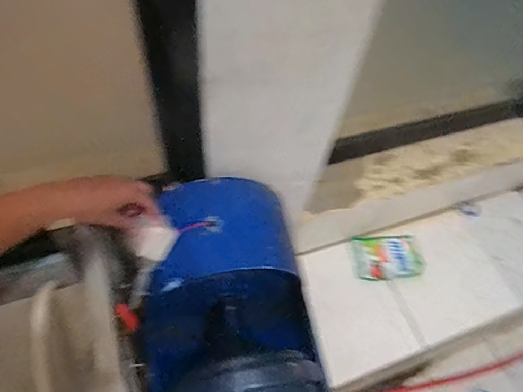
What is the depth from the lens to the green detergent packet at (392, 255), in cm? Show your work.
Edge pixels: (353, 261), (422, 257)
Physical span across the view ≈ 23.3 cm
Span in the image = √((422 - 353)² + (261 - 257)²) = 69 px
Focal length ≈ 400 px
Depth = focal length · physical span / span in the image = 400 · 23.3 / 69 = 135.1 cm
